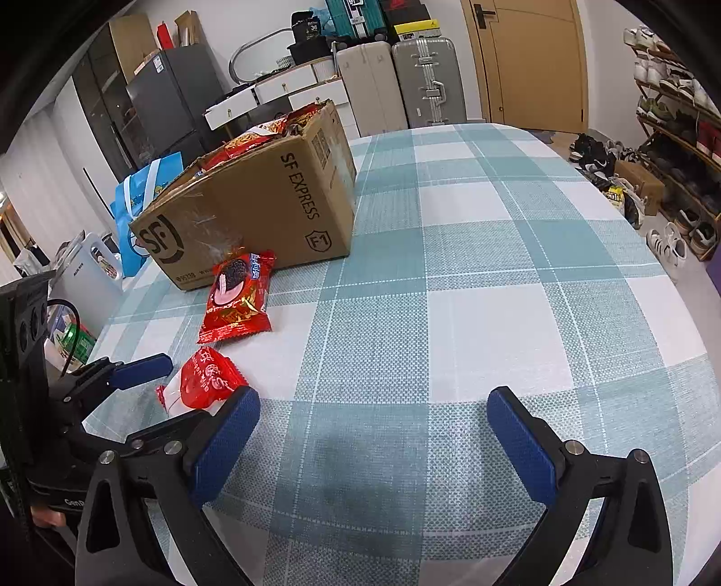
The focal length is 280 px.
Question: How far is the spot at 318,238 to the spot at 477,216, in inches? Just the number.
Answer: 5.3

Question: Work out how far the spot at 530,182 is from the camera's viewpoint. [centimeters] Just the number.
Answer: 23.6

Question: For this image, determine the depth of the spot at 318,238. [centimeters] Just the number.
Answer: 20.0

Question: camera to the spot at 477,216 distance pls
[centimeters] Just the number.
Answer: 21.5

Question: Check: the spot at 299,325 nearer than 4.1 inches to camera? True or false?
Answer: False

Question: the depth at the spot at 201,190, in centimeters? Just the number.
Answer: 16.1

